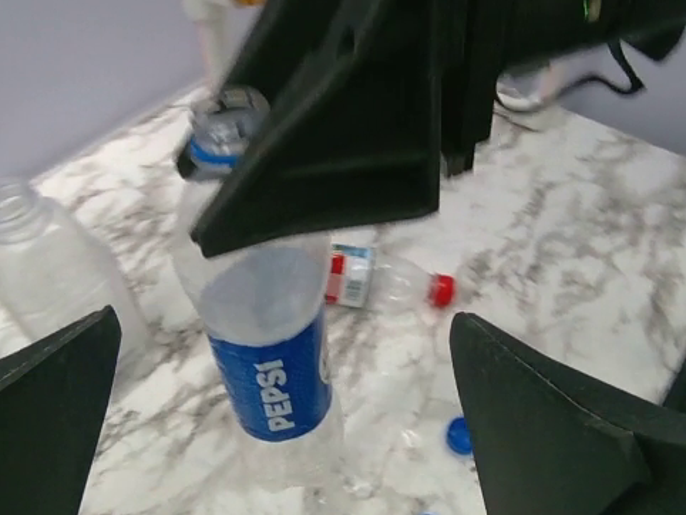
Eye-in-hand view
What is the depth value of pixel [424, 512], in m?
0.451
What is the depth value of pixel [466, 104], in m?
0.174
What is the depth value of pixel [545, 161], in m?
0.728
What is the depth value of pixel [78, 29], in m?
0.658
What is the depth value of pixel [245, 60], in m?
0.194
